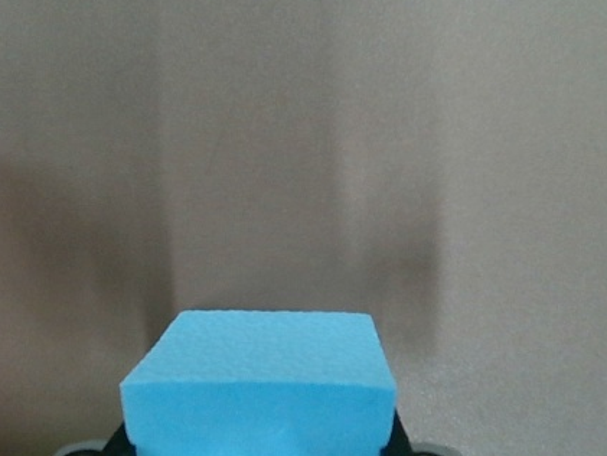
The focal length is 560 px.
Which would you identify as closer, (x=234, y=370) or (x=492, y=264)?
(x=234, y=370)

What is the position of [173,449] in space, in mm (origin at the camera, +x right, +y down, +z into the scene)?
(-28, 48, 122)

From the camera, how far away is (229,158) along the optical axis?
0.565 feet

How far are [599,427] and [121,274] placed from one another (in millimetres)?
159

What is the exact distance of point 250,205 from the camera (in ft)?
0.569

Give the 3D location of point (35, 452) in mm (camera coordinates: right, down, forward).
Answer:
(-90, 75, 185)

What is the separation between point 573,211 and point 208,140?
0.373ft

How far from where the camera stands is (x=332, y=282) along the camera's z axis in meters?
0.175

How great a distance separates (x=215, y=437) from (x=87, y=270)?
0.270 feet

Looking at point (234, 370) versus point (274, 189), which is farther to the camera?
point (274, 189)

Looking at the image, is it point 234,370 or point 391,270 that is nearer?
point 234,370

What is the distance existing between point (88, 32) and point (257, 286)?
9.4 centimetres

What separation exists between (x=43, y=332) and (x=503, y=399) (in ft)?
0.490

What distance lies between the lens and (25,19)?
171mm

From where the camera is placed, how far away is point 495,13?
0.541 ft

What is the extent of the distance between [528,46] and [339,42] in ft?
0.184

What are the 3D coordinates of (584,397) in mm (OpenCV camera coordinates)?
(89, 53, 175)

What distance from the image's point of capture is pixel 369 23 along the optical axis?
167 millimetres

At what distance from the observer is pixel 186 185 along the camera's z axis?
0.174 metres

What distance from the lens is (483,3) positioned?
0.541ft

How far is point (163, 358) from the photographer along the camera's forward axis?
133mm
